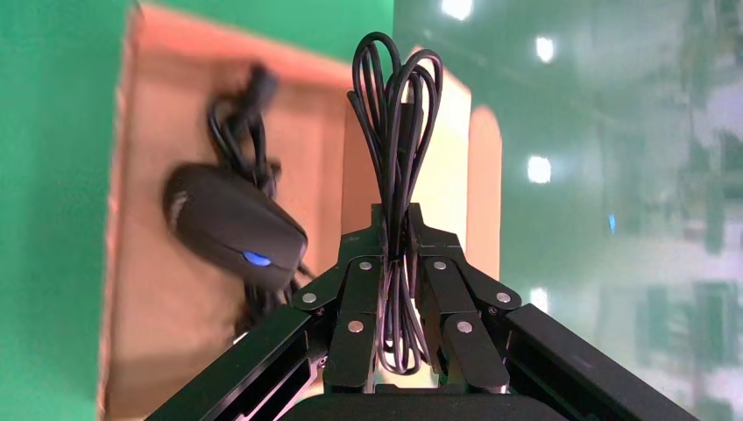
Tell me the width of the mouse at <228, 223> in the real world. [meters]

0.058 m.

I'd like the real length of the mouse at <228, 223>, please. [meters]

0.103 m.

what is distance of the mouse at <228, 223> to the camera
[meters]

0.252 m.

